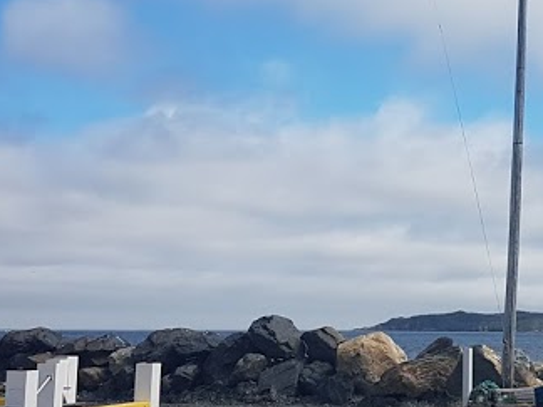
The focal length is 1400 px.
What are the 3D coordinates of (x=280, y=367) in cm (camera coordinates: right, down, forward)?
(21, 319, 2765)

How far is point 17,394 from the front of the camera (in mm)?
16965

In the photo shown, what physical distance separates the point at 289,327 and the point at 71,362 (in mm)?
8888

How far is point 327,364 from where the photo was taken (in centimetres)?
2763

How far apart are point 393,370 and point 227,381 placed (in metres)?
3.98

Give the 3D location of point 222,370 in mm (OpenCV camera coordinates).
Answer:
(-947, 3353, 28742)

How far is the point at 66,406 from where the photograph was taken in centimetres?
2095

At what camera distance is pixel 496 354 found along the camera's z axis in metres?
25.9

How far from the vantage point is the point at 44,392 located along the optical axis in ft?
62.4

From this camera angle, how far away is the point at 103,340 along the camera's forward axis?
30382mm

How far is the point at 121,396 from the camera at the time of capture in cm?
2856

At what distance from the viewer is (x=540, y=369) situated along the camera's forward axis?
27068mm

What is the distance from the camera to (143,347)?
2985cm

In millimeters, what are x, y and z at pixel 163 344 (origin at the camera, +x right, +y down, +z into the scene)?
(-2165, 2884, 29642)
